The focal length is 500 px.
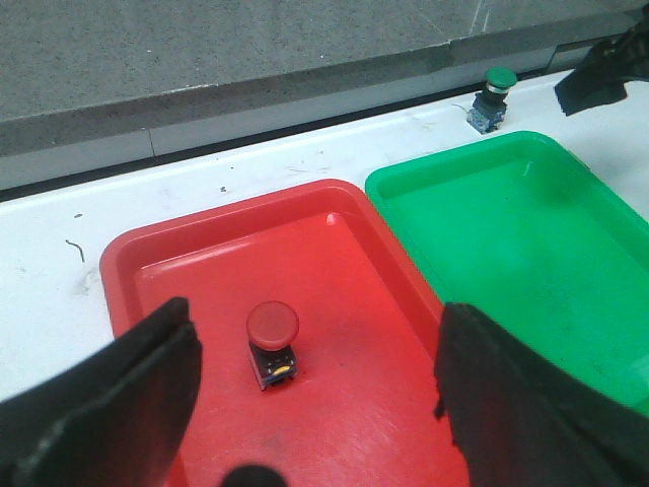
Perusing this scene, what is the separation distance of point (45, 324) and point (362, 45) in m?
0.439

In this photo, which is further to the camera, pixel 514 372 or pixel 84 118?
pixel 84 118

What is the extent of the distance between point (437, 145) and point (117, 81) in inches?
14.73

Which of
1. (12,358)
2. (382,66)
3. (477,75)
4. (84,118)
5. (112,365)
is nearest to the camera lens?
(112,365)

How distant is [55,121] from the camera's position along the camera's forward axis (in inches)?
18.56

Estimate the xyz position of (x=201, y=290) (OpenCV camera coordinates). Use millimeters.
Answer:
(-114, 64, 457)

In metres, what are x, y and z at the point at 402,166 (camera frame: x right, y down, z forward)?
(0.085, -0.060, 0.552)

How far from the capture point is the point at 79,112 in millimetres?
475

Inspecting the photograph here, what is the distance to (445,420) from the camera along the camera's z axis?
0.395 meters

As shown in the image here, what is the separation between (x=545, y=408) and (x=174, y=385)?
0.214 ft

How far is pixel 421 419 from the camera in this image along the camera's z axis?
39.5cm

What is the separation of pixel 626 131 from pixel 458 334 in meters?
0.698

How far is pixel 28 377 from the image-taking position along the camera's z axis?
0.395 m

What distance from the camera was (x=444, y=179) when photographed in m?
0.579

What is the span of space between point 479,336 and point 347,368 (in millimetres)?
339

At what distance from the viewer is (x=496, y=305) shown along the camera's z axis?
47.2 centimetres

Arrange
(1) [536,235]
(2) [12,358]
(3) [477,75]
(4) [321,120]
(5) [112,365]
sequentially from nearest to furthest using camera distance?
1. (5) [112,365]
2. (2) [12,358]
3. (1) [536,235]
4. (4) [321,120]
5. (3) [477,75]

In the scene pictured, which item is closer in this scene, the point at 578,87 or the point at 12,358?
the point at 12,358

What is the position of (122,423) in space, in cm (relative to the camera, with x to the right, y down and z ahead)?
(-3.1, 3.1, 7.7)

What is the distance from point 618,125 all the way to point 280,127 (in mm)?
458

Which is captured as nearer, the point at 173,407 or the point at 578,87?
the point at 173,407

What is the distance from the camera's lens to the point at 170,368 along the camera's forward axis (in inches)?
3.67

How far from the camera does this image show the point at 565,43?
0.698 m
